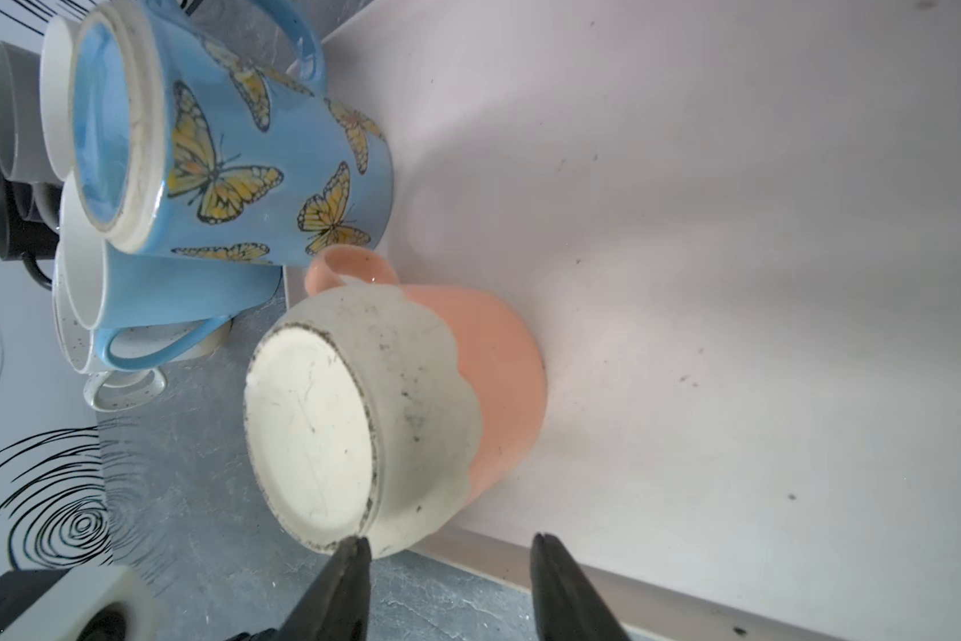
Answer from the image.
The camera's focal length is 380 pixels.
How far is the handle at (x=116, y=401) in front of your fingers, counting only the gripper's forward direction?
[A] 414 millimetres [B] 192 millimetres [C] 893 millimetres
[B]
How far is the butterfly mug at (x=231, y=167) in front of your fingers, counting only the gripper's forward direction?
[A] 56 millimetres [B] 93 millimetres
[B]
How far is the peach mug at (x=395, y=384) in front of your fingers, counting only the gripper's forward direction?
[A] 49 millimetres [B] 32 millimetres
[B]
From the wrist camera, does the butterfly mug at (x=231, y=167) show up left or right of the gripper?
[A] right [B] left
[B]
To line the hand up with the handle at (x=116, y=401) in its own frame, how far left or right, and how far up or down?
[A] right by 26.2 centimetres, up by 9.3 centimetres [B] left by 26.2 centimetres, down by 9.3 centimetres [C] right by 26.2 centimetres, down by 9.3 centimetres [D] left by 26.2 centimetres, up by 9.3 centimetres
[B]
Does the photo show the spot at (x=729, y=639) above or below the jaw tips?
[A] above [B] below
[B]
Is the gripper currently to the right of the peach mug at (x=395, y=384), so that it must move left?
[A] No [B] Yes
[B]
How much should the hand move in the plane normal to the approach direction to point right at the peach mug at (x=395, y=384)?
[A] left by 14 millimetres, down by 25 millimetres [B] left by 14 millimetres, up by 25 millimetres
[B]
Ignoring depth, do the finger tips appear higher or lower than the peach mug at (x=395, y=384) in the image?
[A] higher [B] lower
[B]
